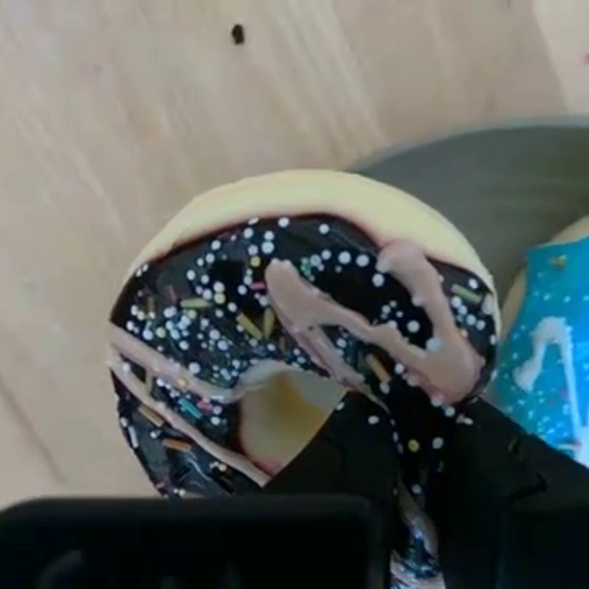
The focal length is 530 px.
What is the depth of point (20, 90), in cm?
14.8
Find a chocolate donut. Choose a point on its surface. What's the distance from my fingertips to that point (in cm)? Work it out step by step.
Where the fingertips would meet: at (404, 386), depth ≈ 10.9 cm
Chocolate donut: at (308, 275), depth ≈ 8.3 cm
Ahead = object depth - fingertip depth = 8.3 - 10.9 = -2.6 cm
Right of the fingertips ≈ -1.7 cm
Down from the fingertips ≈ -2.2 cm
Total distance = √(ahead² + right² + down²) = √((-2.6)² + (-1.7)² + (-2.2)²) = 3.8 cm
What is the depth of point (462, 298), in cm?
8.2
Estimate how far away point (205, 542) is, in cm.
3.6
